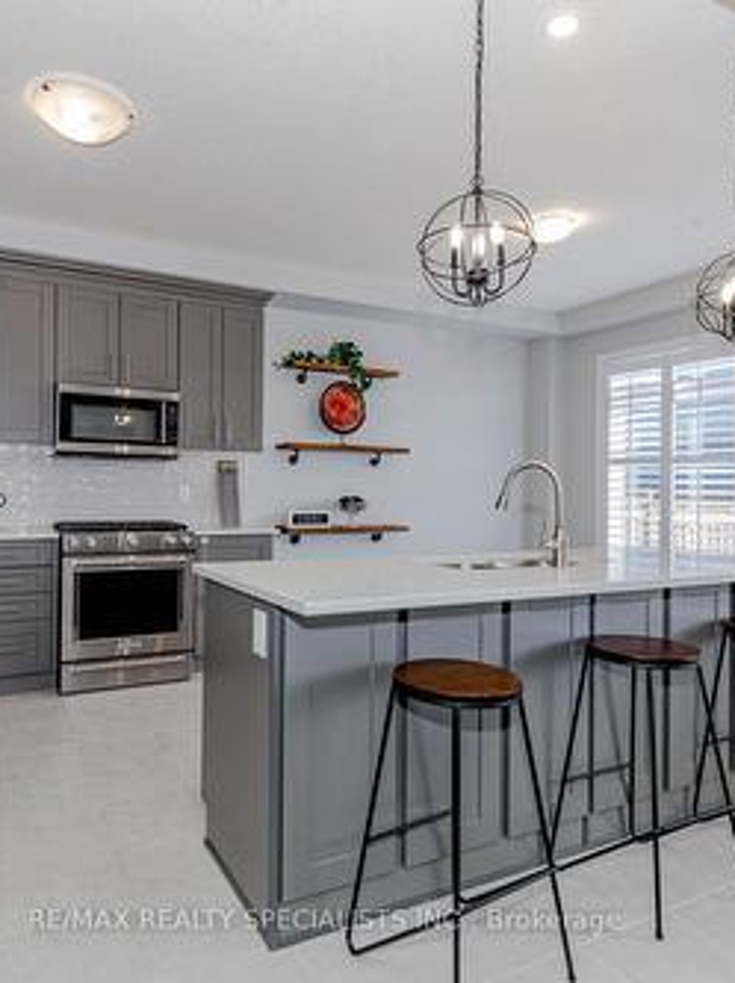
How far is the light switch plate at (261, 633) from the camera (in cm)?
194.0
